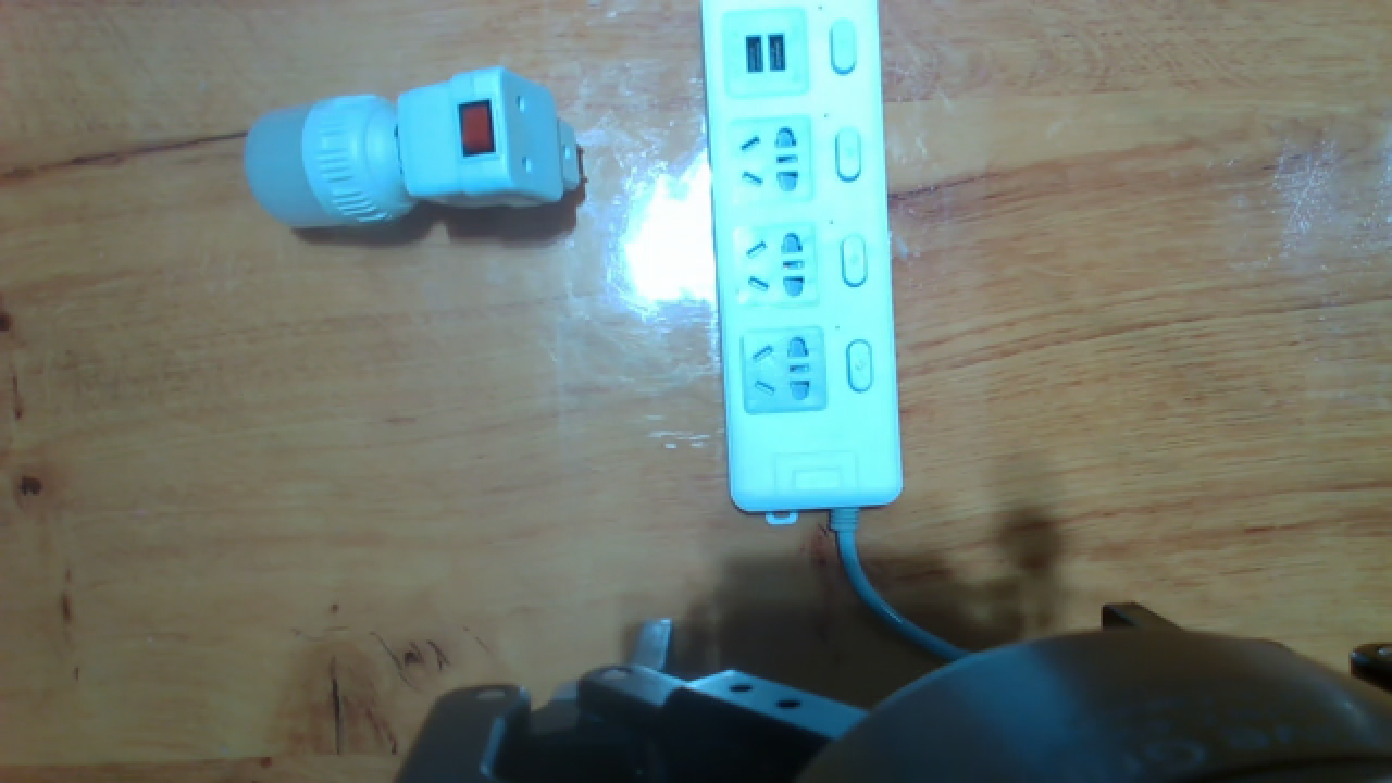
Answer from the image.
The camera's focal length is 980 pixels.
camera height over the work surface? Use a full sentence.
The camera is 42.6 cm above the work surface.
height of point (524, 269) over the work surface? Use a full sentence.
Relative to the work surface, the height of point (524, 269) is 0.0 cm.
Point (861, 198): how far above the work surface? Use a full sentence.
Point (861, 198) is 3.2 cm above the work surface.
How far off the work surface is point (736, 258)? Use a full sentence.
Relative to the work surface, the height of point (736, 258) is 3.1 cm.
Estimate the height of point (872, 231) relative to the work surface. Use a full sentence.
Point (872, 231) is 3.3 cm above the work surface.
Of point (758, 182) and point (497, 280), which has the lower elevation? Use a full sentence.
Of point (758, 182) and point (497, 280), point (497, 280) is lower.
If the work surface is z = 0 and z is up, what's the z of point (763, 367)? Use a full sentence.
Relative to the work surface, the height of point (763, 367) is 3.2 cm.
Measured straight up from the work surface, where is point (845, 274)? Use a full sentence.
Measured up from the work surface, point (845, 274) is at 3.4 cm.
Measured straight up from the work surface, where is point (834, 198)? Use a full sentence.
Relative to the work surface, the height of point (834, 198) is 3.2 cm.
